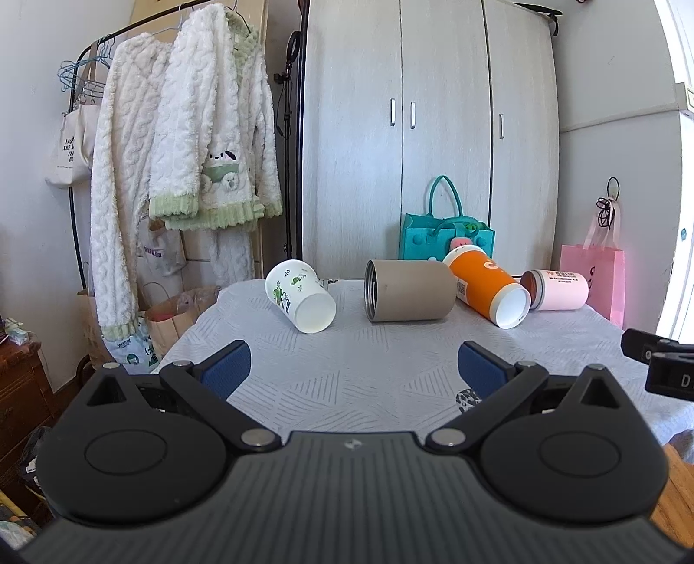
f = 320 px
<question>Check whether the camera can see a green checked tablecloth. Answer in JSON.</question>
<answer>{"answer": false}</answer>
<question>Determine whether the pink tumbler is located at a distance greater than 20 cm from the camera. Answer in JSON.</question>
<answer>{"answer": true}</answer>
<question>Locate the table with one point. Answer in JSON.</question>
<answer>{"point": [347, 372]}</answer>
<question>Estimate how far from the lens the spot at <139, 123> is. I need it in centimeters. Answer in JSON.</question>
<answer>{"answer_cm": 71.0}</answer>
